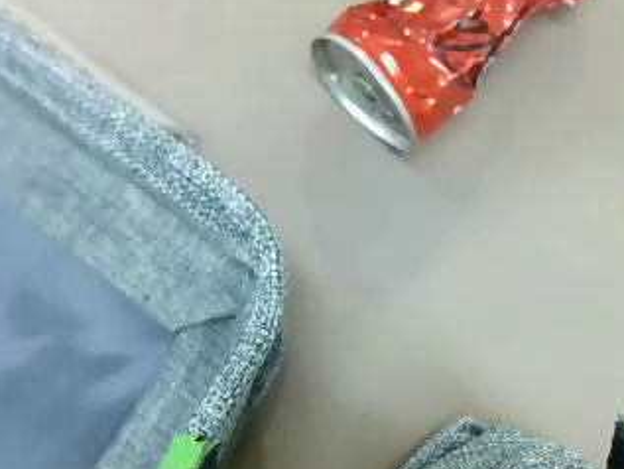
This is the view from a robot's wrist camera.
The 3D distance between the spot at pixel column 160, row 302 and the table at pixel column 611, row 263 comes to 173 millimetres.
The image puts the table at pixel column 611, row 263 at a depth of 266 millimetres.
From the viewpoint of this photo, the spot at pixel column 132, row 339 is 246 millimetres away.
